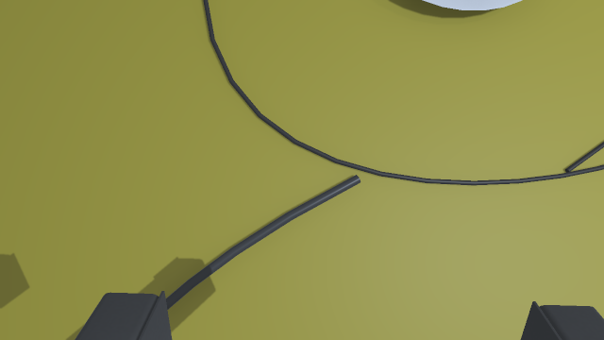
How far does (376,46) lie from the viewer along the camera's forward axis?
30.4cm

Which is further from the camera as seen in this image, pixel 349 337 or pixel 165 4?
pixel 165 4

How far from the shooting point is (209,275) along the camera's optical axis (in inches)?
10.25

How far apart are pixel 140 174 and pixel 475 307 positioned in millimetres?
235

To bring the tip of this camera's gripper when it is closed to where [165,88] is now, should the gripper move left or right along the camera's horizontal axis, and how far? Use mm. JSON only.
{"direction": "left", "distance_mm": 103}

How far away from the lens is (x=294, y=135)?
0.286 metres

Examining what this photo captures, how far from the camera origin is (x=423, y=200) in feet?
0.935

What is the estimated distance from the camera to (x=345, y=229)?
27.7 centimetres

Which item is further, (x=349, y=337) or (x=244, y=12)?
(x=244, y=12)

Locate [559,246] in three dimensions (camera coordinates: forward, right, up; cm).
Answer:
(28.7, 17.6, -5.3)

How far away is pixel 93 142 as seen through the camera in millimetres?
274

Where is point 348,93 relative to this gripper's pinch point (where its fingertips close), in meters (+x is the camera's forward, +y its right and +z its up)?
(0.192, 0.022, 0.092)

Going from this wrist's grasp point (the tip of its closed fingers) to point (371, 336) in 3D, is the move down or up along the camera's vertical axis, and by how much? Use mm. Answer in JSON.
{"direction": "down", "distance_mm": 66}

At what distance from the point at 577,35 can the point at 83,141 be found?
1.198 feet

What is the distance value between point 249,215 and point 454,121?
0.158 m

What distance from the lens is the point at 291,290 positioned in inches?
10.49

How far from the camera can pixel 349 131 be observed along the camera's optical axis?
0.290 meters

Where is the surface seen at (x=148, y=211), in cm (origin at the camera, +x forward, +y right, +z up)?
(26.8, -9.8, -2.6)

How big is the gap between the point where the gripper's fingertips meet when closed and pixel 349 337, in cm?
17.5

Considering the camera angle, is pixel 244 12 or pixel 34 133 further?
pixel 244 12

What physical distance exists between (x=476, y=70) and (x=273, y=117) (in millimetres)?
153

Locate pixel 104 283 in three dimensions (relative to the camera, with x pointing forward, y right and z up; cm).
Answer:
(25.8, -12.2, -7.0)

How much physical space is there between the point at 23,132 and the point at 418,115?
264 mm

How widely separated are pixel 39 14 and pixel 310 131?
203 millimetres

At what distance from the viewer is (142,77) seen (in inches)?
11.21
